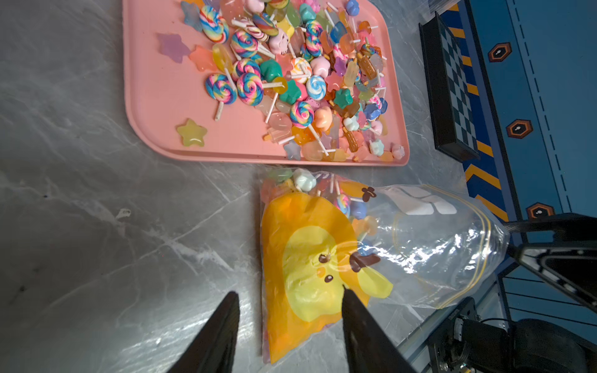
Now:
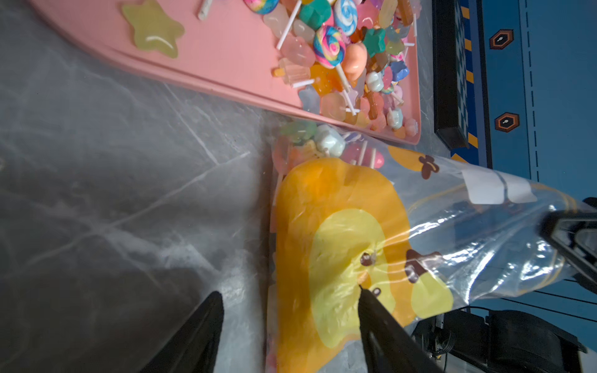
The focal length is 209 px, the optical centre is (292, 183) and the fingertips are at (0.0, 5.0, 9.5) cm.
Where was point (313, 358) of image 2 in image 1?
[291, 327]
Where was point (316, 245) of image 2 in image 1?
[287, 251]
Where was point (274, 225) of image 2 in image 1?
[262, 238]
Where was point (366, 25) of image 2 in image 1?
[335, 88]
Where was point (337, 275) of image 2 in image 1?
[301, 270]
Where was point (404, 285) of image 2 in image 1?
[351, 274]
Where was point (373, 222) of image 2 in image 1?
[326, 234]
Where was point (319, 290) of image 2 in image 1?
[289, 280]
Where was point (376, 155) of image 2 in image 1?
[338, 187]
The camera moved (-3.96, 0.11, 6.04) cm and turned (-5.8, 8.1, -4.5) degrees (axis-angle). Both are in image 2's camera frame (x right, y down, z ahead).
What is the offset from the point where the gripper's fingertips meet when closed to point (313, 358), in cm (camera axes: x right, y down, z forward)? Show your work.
Match in image 1: (291, 327)
Lens distortion: small
Without the rotation = (291, 327) rotated by (5.8, -8.1, 4.5) degrees = (252, 298)
Parallax in x = 252 - 313 = -61 px
Pixels from centre = 252 - 292 = -40 px
Depth = (focal length × move right - pixels from centre × move ahead) / parallax = (209 × (-3.96) - (-40) × 6.04) / (-61) = (-827.64 - (-241.6)) / (-61) = -586.04 / (-61) = 9.6 cm
Right of the camera ≈ 1.0 cm
Down from the camera ≈ 7.6 cm
From the fingertips = (right, down, depth) - fingertips = (1.0, 7.6, 9.6) - (0.0, 5.0, 9.5) = (1.0, 2.6, 0.1) cm
Would the fingertips close on that exact spot? no
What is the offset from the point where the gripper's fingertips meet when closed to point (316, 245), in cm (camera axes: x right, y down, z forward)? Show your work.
Match in image 1: (287, 251)
Lens distortion: small
Without the rotation = (287, 251) rotated by (5.8, -8.1, 4.5) degrees = (253, 227)
Parallax in x = 253 - 316 = -63 px
Pixels from centre = 253 - 292 = -39 px
Depth = (focal length × move right - pixels from centre × move ahead) / parallax = (209 × (-3.96) - (-39) × 6.04) / (-63) = (-827.64 - (-235.56)) / (-63) = -592.08 / (-63) = 9.4 cm
Right of the camera ≈ 1.1 cm
Down from the camera ≈ 2.6 cm
From the fingertips = (right, down, depth) - fingertips = (1.1, 2.6, 9.4) - (0.0, 5.0, 9.5) = (1.1, -2.4, -0.1) cm
Would the fingertips close on that exact spot? no
